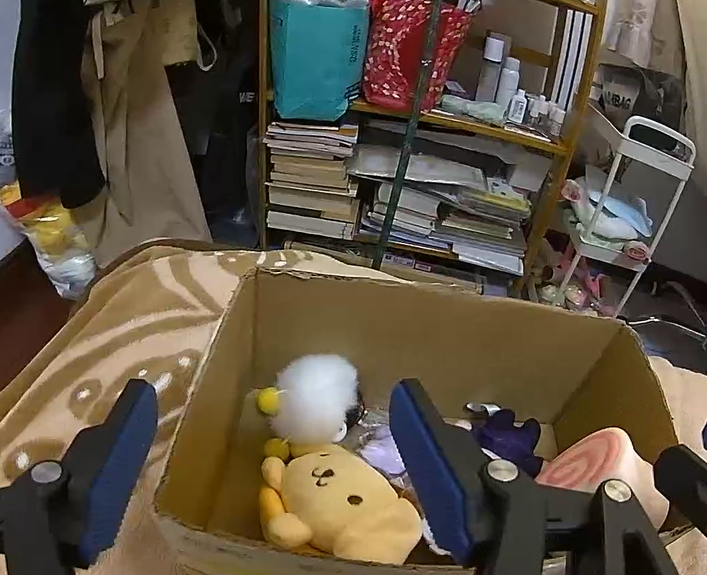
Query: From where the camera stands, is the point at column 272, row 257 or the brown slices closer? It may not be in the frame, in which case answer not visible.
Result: not visible
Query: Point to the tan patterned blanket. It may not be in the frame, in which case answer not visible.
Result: column 115, row 337
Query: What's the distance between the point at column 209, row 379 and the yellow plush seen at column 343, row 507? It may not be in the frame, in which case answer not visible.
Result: Around 78 millimeters
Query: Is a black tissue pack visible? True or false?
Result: False
